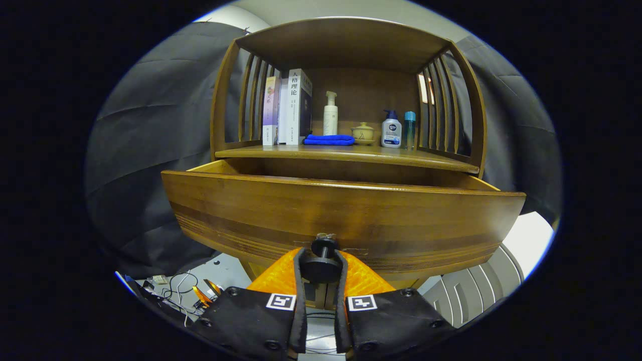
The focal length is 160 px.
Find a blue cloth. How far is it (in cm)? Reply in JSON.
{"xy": [339, 139], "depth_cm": 42.9}
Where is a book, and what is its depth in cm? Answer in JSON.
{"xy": [299, 84], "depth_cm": 36.6}
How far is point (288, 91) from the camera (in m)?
0.376
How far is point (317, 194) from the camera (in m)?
0.128
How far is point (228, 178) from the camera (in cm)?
13.7
